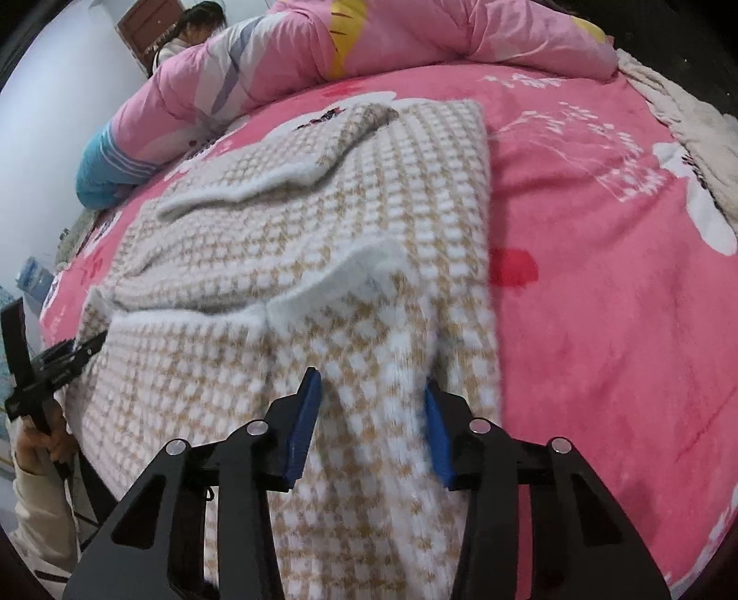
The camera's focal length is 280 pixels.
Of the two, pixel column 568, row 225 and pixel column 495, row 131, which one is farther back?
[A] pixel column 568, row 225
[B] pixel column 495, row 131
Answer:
B
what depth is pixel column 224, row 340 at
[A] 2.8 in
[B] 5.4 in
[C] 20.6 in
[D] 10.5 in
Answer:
B
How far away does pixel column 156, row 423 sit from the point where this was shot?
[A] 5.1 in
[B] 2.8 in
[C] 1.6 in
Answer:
A
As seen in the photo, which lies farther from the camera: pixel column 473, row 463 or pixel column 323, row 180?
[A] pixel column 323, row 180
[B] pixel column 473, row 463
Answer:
A
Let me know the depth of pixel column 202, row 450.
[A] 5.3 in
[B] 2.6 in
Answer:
B
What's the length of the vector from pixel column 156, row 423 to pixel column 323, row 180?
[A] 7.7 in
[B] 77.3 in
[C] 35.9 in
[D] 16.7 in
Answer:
A
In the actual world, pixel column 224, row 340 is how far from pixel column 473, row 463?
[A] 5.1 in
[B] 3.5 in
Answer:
A
